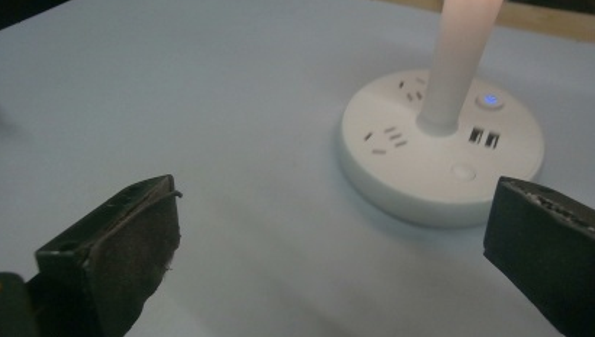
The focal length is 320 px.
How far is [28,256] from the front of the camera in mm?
195

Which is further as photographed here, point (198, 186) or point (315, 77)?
point (315, 77)

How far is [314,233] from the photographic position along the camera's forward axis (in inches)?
7.33

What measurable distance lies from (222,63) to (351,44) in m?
0.13

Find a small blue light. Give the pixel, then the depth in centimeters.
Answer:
(489, 100), 19.6 centimeters

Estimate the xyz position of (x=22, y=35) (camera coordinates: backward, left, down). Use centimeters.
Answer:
(-39.2, 34.2, -16.5)

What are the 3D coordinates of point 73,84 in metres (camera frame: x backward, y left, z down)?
(-0.312, 0.223, -0.083)

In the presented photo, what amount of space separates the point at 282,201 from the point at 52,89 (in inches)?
10.80

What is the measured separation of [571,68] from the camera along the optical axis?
0.26 meters

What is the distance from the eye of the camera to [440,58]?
0.506 ft

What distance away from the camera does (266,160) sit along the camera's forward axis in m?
0.23

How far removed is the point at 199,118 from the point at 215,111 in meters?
0.01

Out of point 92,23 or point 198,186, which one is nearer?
point 198,186

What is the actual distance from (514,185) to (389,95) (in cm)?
14.3

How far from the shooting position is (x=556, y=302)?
0.07 m

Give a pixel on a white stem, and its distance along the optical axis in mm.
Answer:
(462, 54), 147 mm

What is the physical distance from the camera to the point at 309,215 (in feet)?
0.64

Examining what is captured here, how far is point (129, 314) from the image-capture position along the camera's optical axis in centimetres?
6.6

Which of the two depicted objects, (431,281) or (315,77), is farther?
(315,77)
